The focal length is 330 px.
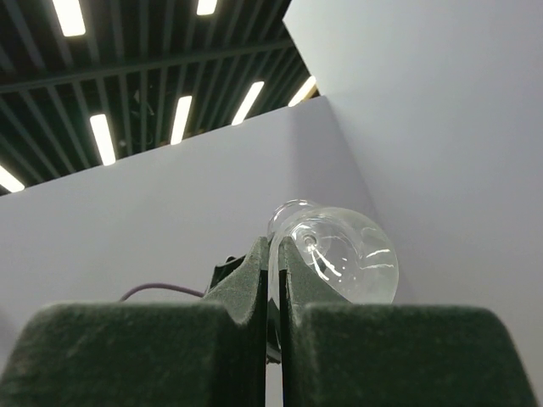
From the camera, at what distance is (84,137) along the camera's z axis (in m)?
2.933

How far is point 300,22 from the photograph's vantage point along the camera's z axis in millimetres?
991

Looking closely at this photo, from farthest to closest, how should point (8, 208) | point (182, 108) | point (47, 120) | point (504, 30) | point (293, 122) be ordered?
point (182, 108) → point (47, 120) → point (293, 122) → point (8, 208) → point (504, 30)

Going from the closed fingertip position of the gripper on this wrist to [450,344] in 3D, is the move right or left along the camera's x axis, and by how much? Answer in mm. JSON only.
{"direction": "right", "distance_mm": 18}

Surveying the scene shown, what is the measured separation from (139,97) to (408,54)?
2550 mm

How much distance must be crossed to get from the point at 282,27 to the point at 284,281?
2920mm

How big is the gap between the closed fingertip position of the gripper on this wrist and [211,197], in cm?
72.2

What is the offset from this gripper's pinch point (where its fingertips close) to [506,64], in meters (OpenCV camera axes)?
(0.387, -0.256, 0.402)

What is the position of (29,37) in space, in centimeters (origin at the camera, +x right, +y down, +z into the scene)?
(-133.2, -91.6, 177.0)

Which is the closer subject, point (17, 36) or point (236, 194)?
point (236, 194)

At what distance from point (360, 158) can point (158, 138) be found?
3023 mm

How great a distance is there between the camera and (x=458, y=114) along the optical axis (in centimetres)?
65.7

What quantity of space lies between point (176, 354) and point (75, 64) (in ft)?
8.532

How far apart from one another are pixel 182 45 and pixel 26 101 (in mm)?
1097

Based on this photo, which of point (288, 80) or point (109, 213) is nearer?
point (109, 213)

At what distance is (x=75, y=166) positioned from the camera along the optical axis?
332.8 cm

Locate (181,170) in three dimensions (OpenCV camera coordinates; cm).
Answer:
(-24.3, -9.7, 85.1)

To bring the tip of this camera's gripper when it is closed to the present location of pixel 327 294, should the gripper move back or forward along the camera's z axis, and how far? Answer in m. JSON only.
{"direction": "back", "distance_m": 0.066}

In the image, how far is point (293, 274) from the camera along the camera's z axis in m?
0.099

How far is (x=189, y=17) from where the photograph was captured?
2.100 metres

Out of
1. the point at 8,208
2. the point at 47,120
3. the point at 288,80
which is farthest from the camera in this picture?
the point at 288,80

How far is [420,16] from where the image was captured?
652mm

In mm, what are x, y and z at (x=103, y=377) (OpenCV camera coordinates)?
(-16, 16, 31)

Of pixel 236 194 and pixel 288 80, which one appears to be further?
pixel 288 80

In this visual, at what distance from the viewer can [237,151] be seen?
0.897 m

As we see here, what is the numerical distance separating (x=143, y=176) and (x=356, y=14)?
65.0 centimetres

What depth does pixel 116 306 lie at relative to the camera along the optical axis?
0.035m
